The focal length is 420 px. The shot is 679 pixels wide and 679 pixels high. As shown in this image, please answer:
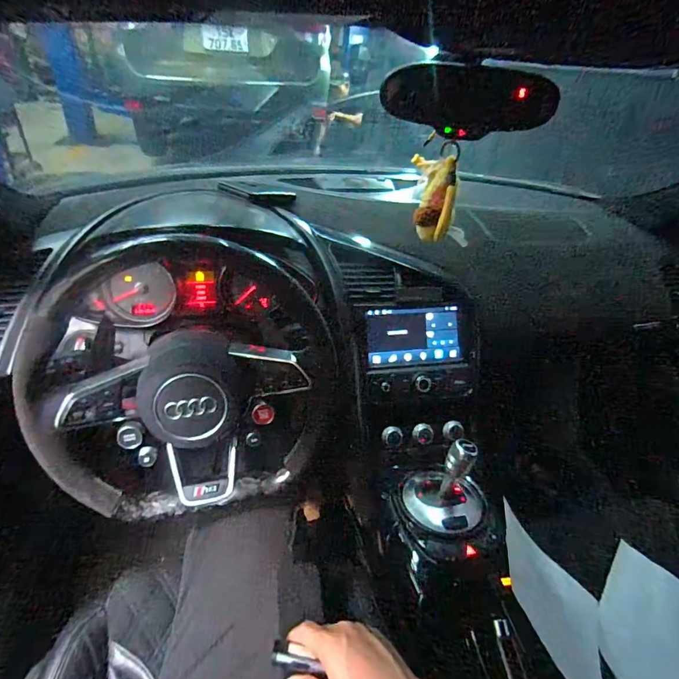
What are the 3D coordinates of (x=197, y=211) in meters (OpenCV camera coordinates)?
(-0.250, -0.227, 0.727)

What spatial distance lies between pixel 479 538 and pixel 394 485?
14.4 centimetres

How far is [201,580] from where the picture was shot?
0.551 m

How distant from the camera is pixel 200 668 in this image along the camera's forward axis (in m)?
0.491

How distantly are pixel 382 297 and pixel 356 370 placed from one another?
0.140m

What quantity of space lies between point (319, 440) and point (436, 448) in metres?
0.205

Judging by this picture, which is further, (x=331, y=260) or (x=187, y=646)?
(x=331, y=260)

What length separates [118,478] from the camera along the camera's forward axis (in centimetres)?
50.4

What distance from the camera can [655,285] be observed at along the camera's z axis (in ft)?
2.105

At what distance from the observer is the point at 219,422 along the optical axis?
1.630 feet

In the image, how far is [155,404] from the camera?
47.7 centimetres

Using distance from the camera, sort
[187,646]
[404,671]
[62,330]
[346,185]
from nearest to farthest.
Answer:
[404,671] < [187,646] < [62,330] < [346,185]

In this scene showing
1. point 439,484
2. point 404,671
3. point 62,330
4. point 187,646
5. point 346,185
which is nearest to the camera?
point 404,671

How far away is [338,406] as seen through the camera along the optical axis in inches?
28.26

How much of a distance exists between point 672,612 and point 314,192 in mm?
979

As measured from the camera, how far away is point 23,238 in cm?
66.2

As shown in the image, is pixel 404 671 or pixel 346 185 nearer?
pixel 404 671

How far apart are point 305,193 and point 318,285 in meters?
0.293

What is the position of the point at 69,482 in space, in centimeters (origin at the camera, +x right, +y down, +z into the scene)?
(-30.7, 16.2, 47.2)

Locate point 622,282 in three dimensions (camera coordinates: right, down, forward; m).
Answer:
(0.465, -0.093, 0.685)

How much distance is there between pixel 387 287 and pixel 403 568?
0.454 m

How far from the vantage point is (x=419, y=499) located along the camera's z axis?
26.51 inches
